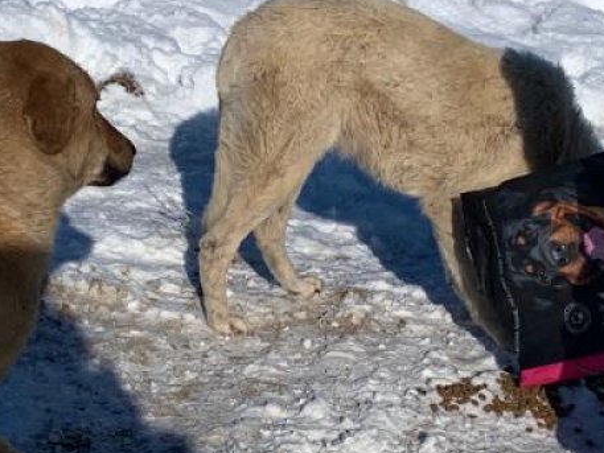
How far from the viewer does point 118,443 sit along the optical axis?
4914 mm

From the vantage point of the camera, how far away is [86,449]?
4.85 meters

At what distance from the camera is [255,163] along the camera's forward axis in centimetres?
603

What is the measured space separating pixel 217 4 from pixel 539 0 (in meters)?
2.59

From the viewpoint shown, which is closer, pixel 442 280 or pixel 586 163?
pixel 586 163

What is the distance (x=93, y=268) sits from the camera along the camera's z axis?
610cm

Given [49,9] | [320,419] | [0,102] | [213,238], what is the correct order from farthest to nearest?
[49,9] → [213,238] → [320,419] → [0,102]

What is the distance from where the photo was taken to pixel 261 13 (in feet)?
20.0

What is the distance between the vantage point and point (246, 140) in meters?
6.06

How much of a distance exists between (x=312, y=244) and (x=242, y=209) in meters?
0.93

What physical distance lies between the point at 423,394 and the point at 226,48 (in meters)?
1.89

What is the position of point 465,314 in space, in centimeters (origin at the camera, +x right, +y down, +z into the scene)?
(75, 41, 617)

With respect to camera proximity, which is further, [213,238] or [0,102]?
[213,238]

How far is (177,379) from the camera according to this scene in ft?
17.8

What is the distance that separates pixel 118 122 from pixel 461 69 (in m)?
2.46

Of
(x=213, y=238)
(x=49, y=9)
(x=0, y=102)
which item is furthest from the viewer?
(x=49, y=9)

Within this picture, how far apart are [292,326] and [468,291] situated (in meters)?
0.79

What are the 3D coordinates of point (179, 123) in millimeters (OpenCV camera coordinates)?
(-726, -608, 7988)

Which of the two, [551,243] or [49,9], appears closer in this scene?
[551,243]

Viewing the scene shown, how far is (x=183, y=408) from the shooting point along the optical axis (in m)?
5.20

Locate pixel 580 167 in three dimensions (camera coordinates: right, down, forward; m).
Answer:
(1.11, -0.24, 5.38)

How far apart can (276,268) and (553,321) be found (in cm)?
157

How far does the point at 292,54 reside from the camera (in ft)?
19.6
